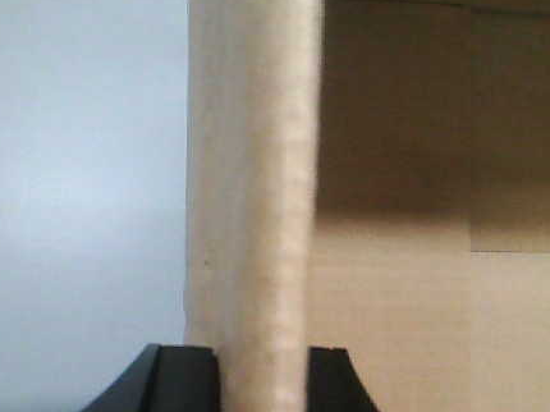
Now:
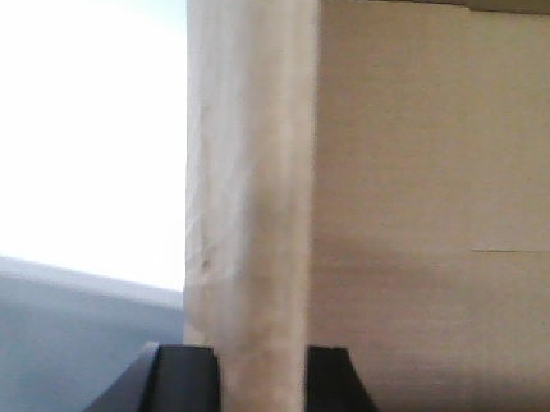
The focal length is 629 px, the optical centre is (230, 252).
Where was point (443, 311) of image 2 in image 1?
[444, 312]
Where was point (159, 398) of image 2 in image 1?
on the gripper
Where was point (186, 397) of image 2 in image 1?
on the gripper
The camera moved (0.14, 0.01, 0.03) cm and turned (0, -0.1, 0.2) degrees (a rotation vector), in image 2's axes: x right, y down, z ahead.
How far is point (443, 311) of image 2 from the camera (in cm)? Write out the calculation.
Same point in image 1: (444, 312)
Lens distortion: small
Without the rotation = (444, 312) rotated by (0, 0.1, -0.2) degrees = (445, 311)
Parallax in x = 445 - 443 = 2 px, too small to triangulate
Depth ≈ 31.6 cm
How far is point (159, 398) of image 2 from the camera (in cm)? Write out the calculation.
Same point in image 1: it moves with the camera, so can't triangulate
Depth ≈ 9.5 cm
